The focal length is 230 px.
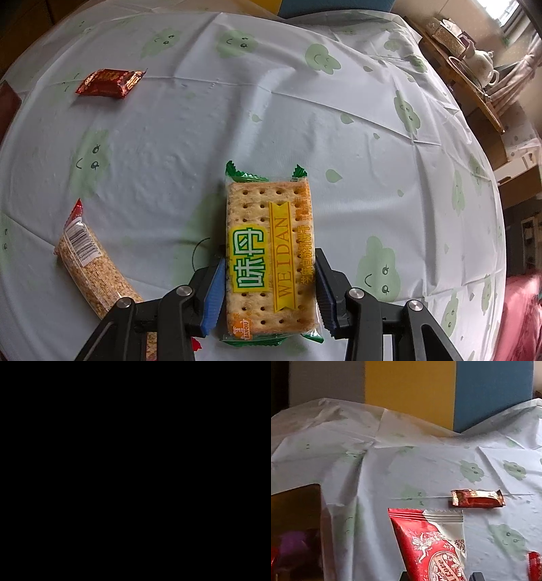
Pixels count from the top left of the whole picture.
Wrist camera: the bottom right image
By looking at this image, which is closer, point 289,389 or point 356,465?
point 356,465

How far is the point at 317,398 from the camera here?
945mm

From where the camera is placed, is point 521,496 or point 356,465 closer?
point 521,496

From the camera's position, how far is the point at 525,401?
36.43 inches

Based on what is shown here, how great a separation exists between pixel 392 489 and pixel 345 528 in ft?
0.34

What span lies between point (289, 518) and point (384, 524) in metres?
0.14

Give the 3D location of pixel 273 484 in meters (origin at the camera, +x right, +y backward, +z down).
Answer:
(-0.262, -0.399, 0.013)

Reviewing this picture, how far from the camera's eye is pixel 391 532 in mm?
283

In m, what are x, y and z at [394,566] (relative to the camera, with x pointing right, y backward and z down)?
(-0.015, -0.239, 0.104)

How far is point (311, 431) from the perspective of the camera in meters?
0.60

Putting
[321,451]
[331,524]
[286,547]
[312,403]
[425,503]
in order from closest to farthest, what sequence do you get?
[286,547], [331,524], [425,503], [321,451], [312,403]

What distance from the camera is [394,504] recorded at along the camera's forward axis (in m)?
0.33

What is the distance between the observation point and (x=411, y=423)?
37.01 inches

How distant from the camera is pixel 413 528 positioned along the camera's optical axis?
0.383 feet

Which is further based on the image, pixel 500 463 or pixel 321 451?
pixel 321 451

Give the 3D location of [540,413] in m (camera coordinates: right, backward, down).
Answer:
(0.551, -0.845, -0.272)

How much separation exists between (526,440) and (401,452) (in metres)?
0.54

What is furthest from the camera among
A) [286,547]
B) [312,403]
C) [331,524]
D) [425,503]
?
[312,403]

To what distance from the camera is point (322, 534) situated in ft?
0.70

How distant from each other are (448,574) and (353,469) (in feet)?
1.12

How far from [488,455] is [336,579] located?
1.225 ft

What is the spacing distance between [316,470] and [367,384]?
0.62 metres

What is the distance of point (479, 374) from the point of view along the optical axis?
2.912 ft
